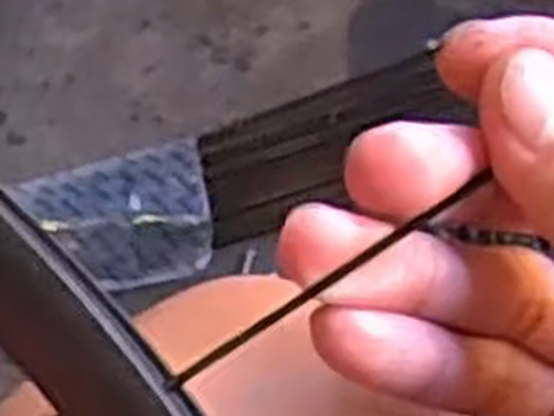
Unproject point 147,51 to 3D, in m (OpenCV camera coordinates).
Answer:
(-0.075, -0.093, 0.801)

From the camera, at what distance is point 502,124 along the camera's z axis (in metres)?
0.24

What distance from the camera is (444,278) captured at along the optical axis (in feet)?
0.81

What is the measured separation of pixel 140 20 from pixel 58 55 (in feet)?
0.17

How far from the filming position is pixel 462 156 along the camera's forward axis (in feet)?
0.79

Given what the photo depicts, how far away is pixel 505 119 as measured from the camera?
0.24m

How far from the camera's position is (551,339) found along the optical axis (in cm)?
26.1

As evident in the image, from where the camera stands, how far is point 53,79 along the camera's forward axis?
0.80m

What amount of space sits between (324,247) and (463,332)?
36 mm

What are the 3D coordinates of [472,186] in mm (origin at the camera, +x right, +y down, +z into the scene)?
(36, -4, 244)

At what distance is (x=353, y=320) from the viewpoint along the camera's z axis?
241mm

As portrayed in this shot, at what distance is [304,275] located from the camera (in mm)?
238

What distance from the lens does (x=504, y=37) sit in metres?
0.24

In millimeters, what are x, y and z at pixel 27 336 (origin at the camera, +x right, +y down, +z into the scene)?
(-40, 21, 222)
